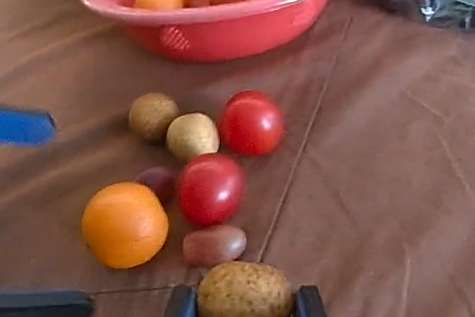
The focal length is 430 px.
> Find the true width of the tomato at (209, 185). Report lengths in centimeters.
2.9 centimeters
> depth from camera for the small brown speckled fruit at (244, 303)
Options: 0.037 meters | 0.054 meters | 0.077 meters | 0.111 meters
0.111 meters
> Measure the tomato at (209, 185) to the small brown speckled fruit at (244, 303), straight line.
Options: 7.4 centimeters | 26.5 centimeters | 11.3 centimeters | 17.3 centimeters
7.4 centimeters
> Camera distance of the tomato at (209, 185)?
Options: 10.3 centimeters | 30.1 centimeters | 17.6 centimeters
17.6 centimeters
